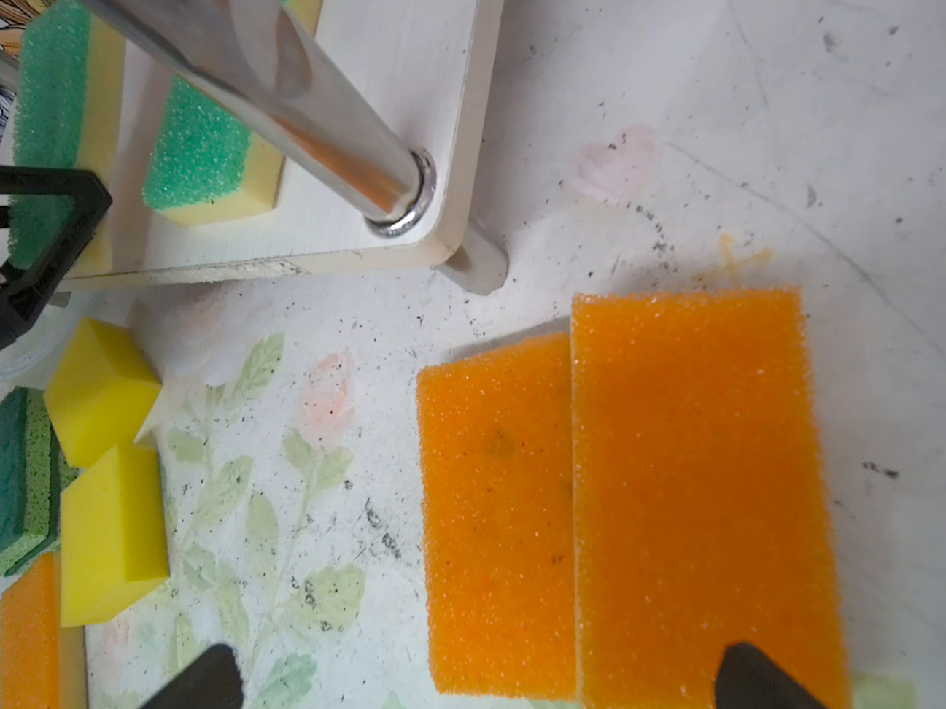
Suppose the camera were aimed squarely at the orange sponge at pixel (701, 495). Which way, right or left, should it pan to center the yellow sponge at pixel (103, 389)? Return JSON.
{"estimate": "left"}
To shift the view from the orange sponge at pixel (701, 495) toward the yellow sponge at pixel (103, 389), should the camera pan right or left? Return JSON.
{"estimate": "left"}
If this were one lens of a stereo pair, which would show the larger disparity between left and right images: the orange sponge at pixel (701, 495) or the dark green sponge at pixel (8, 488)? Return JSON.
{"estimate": "the orange sponge"}
